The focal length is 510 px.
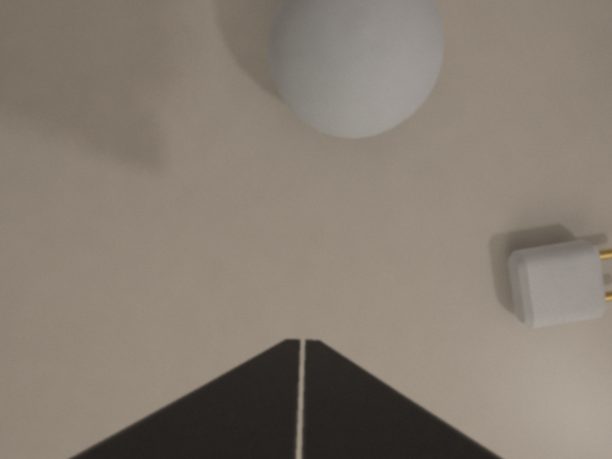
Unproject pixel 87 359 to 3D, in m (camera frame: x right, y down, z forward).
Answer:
(-0.105, 0.062, 0.246)

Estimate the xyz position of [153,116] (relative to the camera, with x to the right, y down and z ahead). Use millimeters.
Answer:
(-70, -52, 234)

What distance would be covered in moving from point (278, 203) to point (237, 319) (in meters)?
0.058

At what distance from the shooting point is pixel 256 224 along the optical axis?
0.237m

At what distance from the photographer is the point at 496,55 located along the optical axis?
0.227 meters

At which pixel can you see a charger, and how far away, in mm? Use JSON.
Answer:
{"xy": [561, 283], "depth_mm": 219}

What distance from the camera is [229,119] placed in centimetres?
23.3

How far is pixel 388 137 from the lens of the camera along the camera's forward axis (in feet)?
0.761

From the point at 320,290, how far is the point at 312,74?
106 millimetres

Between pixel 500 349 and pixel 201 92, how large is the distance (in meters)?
0.183

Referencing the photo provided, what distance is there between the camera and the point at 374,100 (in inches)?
6.86

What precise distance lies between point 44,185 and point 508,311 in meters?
0.224

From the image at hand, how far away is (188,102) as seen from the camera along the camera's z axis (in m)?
0.233

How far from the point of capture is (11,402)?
250 mm

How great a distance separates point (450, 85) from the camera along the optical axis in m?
0.229
